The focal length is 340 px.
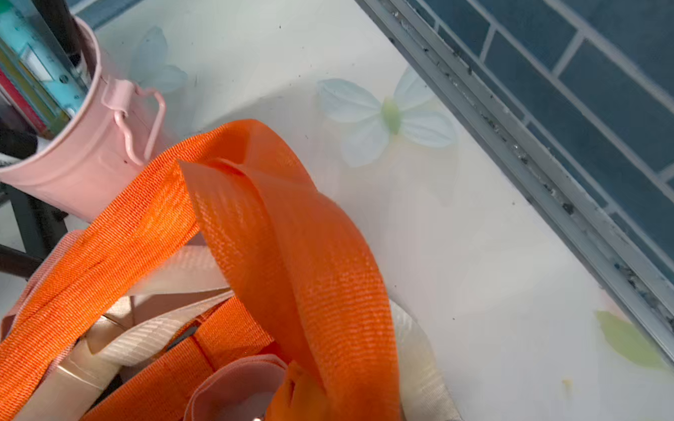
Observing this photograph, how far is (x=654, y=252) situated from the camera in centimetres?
26.8

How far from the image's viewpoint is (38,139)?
169 mm

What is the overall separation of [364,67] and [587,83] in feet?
0.513

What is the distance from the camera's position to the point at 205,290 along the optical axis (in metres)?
0.197

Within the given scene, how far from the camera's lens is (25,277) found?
213 mm

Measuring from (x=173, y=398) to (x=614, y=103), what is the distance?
1.080 feet

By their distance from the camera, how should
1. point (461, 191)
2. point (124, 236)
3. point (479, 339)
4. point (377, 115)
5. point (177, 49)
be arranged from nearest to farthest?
point (124, 236) → point (479, 339) → point (461, 191) → point (377, 115) → point (177, 49)

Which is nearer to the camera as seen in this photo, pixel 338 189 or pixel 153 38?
pixel 338 189

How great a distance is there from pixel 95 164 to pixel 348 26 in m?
0.243

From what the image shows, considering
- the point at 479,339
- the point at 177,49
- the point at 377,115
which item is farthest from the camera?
the point at 177,49

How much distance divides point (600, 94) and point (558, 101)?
32 mm

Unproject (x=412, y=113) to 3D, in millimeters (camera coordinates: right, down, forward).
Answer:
(58, -71, 288)

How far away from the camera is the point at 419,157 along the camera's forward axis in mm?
273

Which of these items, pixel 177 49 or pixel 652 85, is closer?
pixel 652 85

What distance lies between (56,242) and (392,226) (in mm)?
266

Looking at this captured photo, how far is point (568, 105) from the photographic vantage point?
0.279 meters

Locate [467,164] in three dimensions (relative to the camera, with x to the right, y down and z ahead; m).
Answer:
(0.094, -0.030, 0.268)

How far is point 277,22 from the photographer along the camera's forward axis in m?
0.335

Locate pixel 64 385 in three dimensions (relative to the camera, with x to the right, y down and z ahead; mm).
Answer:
(-164, 97, 176)

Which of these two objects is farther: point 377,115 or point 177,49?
point 177,49

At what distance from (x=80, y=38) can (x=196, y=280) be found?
0.474ft

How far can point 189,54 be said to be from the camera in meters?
0.331

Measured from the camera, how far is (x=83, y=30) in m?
0.186
